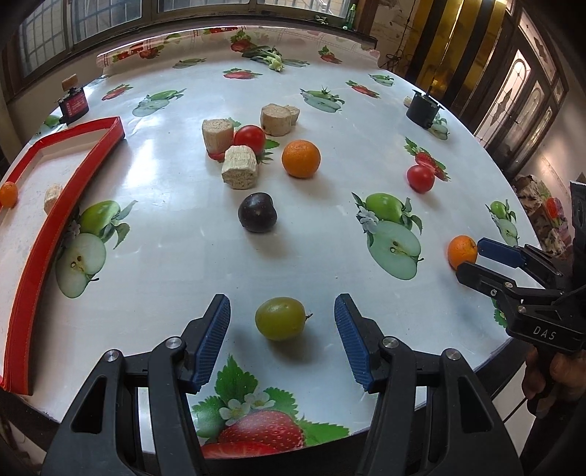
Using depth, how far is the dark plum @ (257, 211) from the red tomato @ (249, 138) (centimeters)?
8.3 cm
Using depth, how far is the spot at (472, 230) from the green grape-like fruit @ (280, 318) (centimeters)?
26.4 cm
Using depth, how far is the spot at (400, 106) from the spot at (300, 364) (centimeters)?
52.2 cm
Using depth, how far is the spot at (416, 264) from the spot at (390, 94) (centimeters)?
48.4 cm
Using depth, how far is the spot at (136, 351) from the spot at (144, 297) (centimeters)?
3.7 cm
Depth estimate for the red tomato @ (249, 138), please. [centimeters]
18.7 cm
